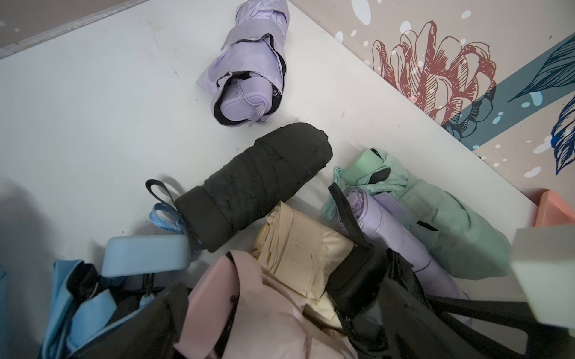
Figure out whether the light blue umbrella at <87, 304> lies left or right of the hand. -> Left
How far away along the pointing direction is the light blue umbrella at <87, 304> from the gripper fingertips? Report lengths in millimetres. -> Roughly 7 mm
